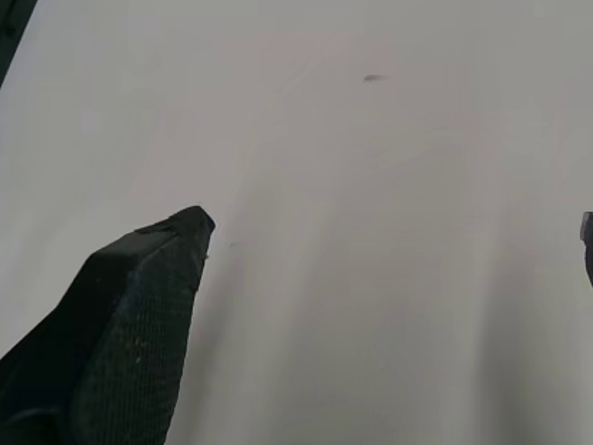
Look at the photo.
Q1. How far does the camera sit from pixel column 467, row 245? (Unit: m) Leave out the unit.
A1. 0.159

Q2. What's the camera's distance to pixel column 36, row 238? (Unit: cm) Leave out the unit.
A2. 18.2

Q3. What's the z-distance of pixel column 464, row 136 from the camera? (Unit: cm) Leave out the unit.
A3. 17.7

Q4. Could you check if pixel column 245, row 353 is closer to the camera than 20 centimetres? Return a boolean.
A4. True

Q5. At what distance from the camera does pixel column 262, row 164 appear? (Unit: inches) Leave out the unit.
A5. 7.2

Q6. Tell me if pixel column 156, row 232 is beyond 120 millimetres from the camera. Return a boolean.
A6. False

